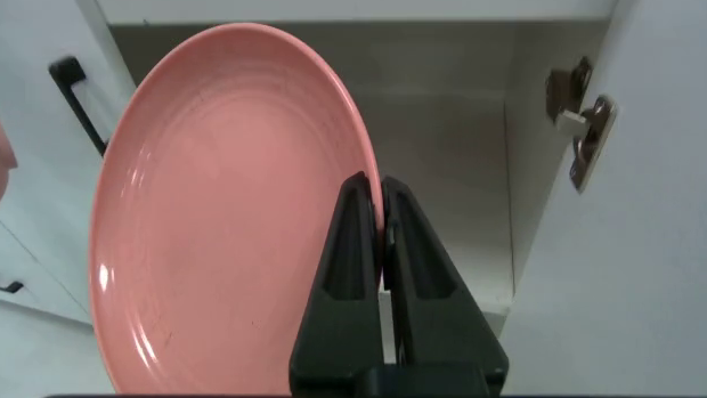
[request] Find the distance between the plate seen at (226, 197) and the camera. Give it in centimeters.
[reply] Estimated at 19.5 cm.
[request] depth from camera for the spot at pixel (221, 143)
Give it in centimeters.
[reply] Its depth is about 19.6 cm.
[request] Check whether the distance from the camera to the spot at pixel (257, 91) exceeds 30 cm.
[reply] no
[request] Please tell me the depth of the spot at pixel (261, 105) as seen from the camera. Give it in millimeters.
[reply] 182 mm.
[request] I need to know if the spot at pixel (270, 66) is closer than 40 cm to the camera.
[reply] yes
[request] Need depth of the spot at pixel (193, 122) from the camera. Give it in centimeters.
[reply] 20.4 cm.
